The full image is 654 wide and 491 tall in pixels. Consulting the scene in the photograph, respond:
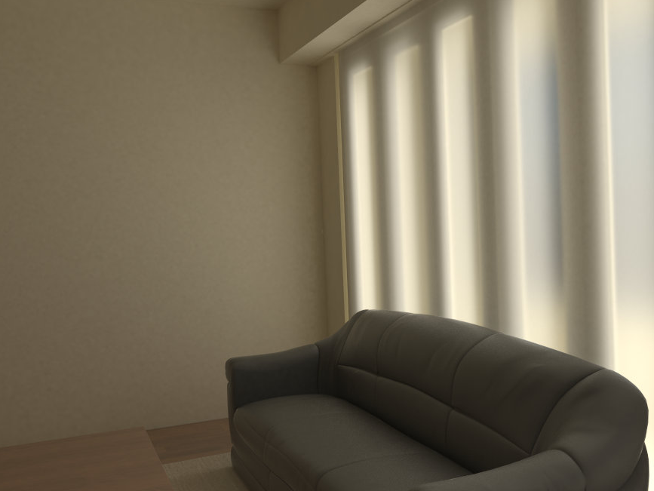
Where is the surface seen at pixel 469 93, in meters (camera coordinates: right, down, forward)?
(0.70, -0.74, 3.27)

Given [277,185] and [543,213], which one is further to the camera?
[277,185]

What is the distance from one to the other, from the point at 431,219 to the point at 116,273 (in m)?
2.25

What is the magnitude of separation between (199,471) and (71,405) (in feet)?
3.92

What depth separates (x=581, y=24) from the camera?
2566 mm

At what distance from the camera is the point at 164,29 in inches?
184

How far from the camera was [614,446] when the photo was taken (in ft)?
6.80

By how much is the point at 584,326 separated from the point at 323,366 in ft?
5.59

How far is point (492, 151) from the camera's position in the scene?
3122 mm

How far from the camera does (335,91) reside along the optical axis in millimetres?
4811

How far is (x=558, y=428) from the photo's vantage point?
224 cm

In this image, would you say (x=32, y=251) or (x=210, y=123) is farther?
(x=210, y=123)

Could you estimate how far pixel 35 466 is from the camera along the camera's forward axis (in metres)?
2.68

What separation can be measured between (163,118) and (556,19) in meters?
2.88

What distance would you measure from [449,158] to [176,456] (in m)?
2.43

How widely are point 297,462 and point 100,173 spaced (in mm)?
2658

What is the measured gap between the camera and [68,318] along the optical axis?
448 cm

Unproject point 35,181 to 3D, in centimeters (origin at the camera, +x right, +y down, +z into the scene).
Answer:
(-191, -42, 438)

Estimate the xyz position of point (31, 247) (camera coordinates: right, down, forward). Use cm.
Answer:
(-194, 1, 438)

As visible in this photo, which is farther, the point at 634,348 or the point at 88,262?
the point at 88,262

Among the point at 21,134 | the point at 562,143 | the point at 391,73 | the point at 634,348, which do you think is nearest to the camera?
the point at 634,348

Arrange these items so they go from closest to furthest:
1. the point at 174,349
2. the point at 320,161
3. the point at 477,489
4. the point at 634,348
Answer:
the point at 477,489 < the point at 634,348 < the point at 174,349 < the point at 320,161

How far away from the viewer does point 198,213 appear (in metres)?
4.80
